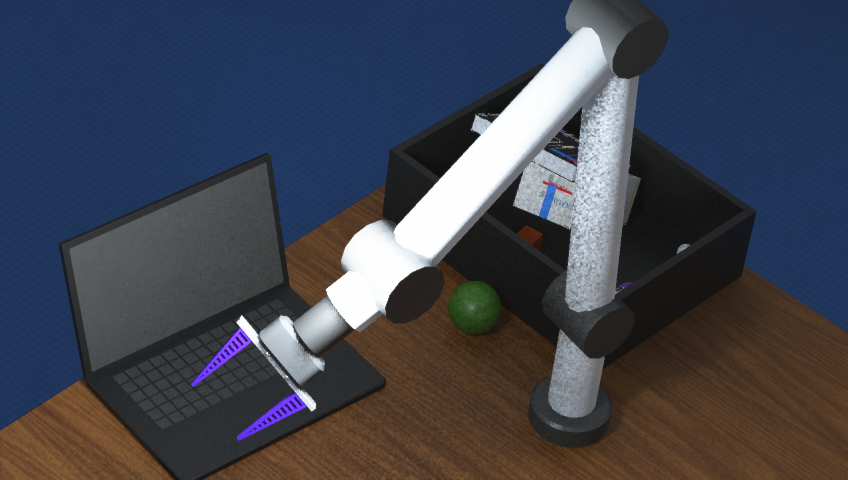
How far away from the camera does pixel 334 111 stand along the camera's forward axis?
521.1 cm

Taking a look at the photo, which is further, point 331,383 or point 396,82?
point 396,82

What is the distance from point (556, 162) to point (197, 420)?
59.9 cm

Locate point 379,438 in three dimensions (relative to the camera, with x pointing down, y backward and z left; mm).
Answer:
(251, -3540, 56)

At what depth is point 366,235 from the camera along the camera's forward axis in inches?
121.51

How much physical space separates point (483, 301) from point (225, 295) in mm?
337

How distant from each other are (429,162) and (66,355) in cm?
107.1

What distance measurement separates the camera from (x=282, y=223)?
16.300ft

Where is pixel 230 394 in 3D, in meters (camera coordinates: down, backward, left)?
(0.196, -3.554, 0.246)

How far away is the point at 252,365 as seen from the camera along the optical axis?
3596 mm

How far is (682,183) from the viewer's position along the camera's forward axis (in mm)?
3817

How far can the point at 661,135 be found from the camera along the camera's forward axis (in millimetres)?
5250

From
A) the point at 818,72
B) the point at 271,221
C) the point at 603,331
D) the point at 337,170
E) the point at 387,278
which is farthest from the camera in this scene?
the point at 818,72

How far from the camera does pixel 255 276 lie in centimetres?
367.1

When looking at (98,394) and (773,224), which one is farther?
(773,224)

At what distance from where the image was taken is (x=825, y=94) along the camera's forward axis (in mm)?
5389

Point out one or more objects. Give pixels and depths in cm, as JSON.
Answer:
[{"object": "ball", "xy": [474, 307], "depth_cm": 364.8}]

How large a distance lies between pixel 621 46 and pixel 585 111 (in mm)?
143
